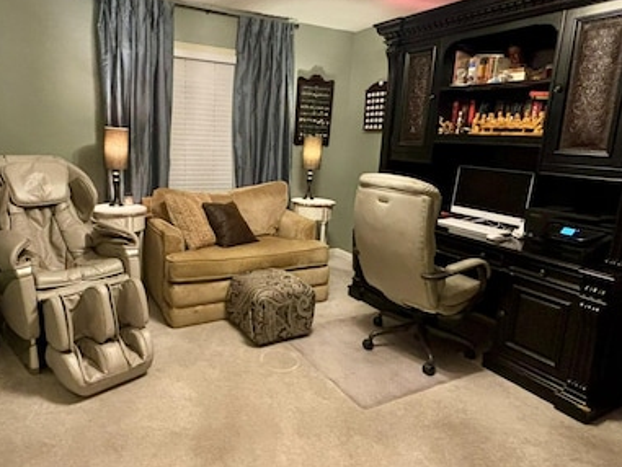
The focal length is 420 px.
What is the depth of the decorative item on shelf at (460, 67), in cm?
287.3
